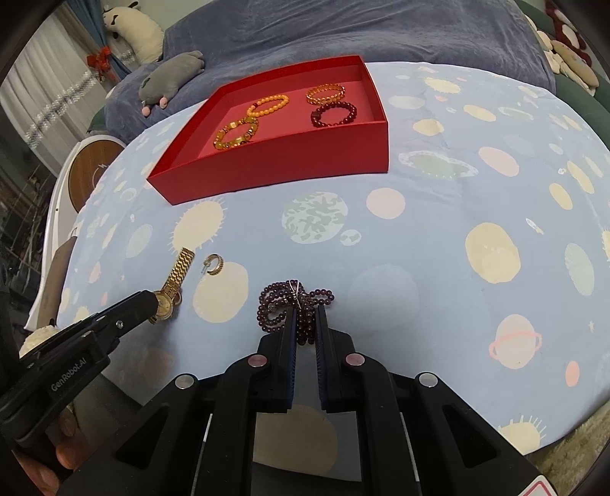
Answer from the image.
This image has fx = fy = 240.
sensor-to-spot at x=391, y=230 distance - 15.4 centimetres.
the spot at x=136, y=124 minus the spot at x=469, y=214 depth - 69.1 centimetres.
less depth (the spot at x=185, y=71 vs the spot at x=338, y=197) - The spot at x=338, y=197.
